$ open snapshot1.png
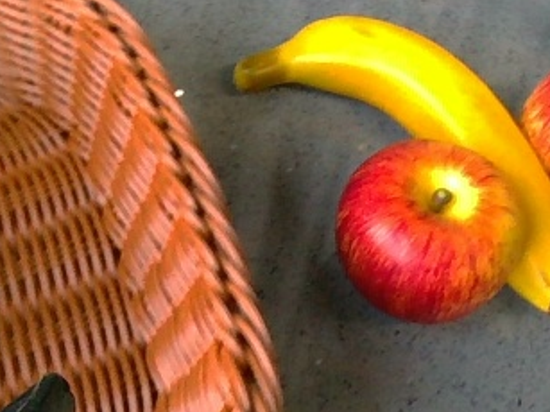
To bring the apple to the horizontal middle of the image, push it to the left.
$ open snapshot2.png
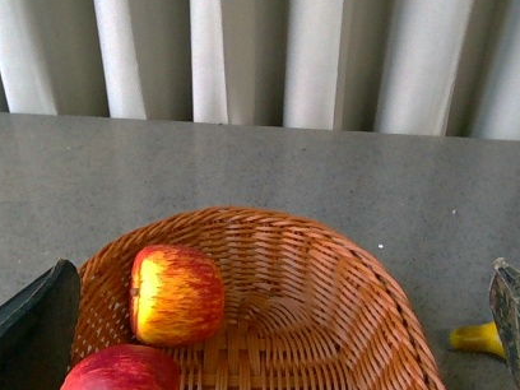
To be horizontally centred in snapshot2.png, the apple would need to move right.
